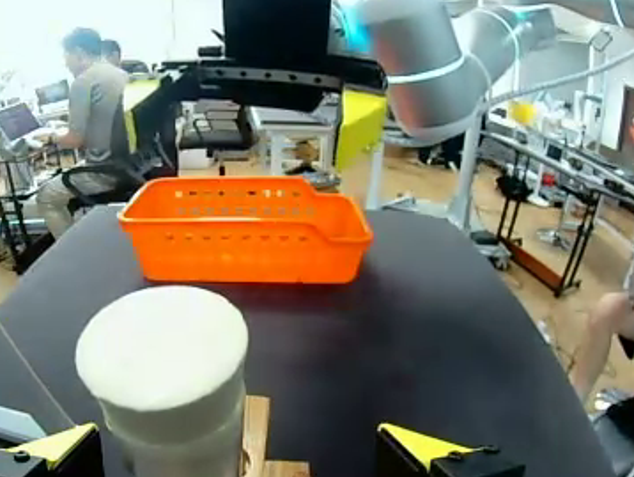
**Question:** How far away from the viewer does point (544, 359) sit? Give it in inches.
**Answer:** Close to 14.4 in.

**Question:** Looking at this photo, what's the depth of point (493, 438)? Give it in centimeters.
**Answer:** About 27.0 cm from the camera.

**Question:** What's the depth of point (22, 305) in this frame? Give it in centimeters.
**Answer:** Roughly 35.2 cm from the viewpoint.

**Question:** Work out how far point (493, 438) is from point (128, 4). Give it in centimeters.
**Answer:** Just about 569.1 cm.

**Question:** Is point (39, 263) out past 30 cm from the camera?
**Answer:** Yes

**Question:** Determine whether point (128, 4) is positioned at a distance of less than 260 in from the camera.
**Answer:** Yes

